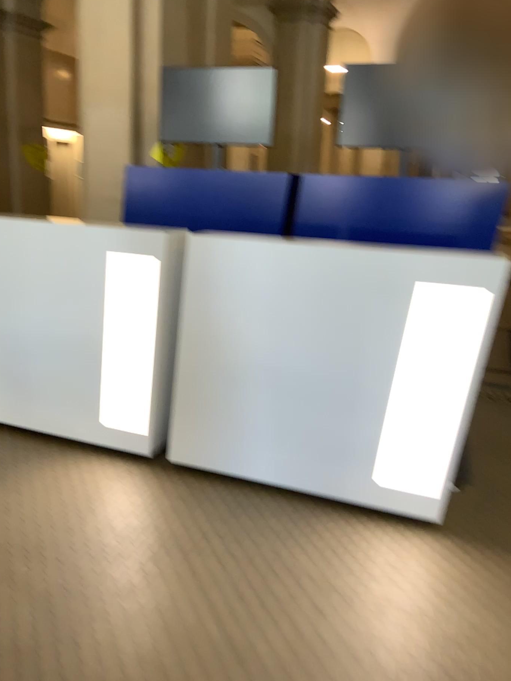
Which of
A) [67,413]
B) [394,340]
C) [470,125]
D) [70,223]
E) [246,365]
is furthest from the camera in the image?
[470,125]

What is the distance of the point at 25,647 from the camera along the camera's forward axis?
1.83 metres

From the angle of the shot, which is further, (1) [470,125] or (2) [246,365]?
(1) [470,125]

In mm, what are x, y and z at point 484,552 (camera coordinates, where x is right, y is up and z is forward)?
(925, -859, 2416)

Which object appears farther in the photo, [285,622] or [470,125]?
[470,125]

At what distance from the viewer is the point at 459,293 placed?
2244 millimetres

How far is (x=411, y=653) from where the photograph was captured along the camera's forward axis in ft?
6.14

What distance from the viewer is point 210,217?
431cm

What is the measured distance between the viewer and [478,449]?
3411mm

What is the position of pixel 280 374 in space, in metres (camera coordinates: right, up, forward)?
(0.11, -0.15, 2.60)

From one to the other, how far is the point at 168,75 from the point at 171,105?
237 millimetres

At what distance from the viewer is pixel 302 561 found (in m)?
2.31

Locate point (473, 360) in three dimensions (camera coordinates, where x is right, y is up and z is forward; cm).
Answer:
(84, -8, 231)

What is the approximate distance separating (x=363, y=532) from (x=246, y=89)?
3.19 metres

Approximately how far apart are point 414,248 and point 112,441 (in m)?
1.77

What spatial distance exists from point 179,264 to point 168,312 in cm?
23

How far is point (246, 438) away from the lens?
2.76m

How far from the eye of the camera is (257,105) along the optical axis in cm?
425

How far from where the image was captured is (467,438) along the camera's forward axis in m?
3.56

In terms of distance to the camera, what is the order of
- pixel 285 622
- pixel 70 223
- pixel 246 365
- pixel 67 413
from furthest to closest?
pixel 67 413 > pixel 70 223 > pixel 246 365 > pixel 285 622

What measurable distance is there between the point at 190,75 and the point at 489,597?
3927 millimetres

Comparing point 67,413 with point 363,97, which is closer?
point 67,413

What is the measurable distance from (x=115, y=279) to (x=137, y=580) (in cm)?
135
